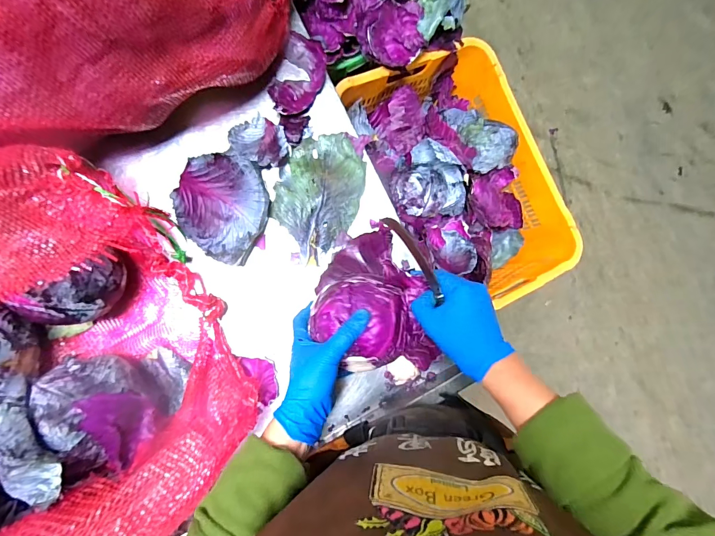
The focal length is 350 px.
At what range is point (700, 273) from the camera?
5.156ft

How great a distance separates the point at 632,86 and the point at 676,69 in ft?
0.723

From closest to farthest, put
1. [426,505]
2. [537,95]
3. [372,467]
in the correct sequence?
[426,505]
[372,467]
[537,95]

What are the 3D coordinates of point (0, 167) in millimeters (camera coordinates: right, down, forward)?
(-376, -106, 373)

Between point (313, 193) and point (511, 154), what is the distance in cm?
57.3

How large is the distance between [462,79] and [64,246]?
93.1cm

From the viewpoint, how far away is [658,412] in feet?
4.967

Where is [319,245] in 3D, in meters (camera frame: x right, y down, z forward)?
(-0.057, -0.034, 0.539)

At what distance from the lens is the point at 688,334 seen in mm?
1587

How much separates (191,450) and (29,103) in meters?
0.416

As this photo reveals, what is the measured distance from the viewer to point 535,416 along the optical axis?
0.343 m

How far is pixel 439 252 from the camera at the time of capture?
883 mm

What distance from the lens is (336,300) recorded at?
427 mm

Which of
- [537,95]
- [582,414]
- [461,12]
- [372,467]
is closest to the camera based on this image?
[372,467]

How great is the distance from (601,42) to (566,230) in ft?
4.156

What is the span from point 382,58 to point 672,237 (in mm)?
1584

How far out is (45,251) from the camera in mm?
388

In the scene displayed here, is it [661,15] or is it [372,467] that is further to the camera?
[661,15]

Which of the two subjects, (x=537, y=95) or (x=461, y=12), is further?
(x=537, y=95)

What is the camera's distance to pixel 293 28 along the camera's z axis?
555 millimetres

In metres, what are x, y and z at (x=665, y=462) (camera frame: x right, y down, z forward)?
(1.337, 0.845, 1.538)

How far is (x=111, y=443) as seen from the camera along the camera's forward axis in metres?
0.401
